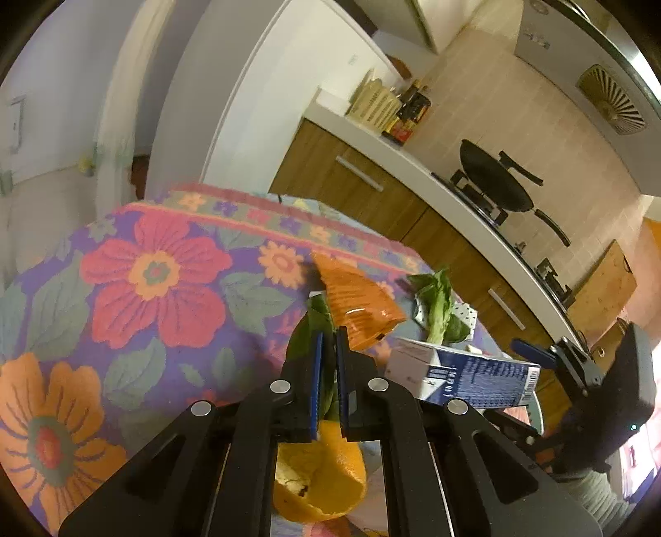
Depth estimate for the point at column 199, row 95, please.
Answer: About 41.2 cm
Between the point at column 225, row 248 and the point at column 420, row 136, which is at greater depth?
Answer: The point at column 420, row 136
Say which is more distant from the camera: the point at column 436, row 337 or the point at column 543, row 204.
Answer: The point at column 543, row 204
please estimate depth for the point at column 241, row 155
Answer: About 52.1 cm
Please report the distance between the lens and the point at column 438, row 66.
Answer: About 76.9 cm
